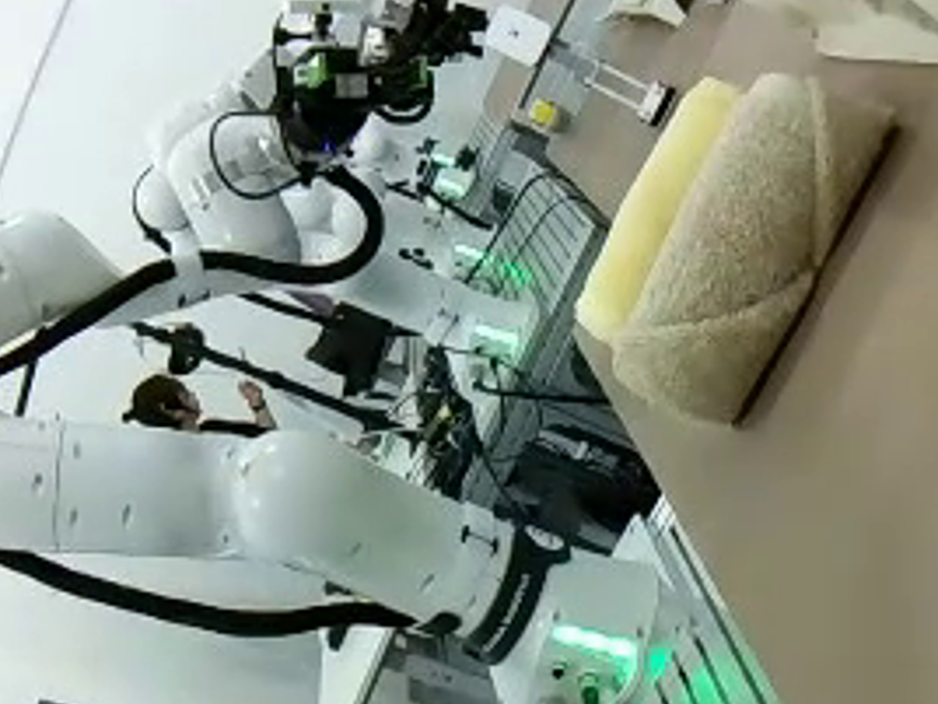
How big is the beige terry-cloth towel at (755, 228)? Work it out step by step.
True span: about 20.1 cm
Endpoints: (668, 404), (824, 91)
Apparent span = sqrt((824 - 668)^2 + (404 - 91)^2) = 350 px
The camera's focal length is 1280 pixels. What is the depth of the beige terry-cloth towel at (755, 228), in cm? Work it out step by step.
Depth = focal length * true span / apparent span = 1280 * 20.1 / 350 = 73.5 cm
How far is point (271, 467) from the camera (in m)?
1.004
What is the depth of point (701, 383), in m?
0.735
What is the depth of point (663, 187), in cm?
88.3
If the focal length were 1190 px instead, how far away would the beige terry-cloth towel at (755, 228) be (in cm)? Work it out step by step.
Depth = focal length * true span / apparent span = 1190 * 20.1 / 350 = 68.3 cm
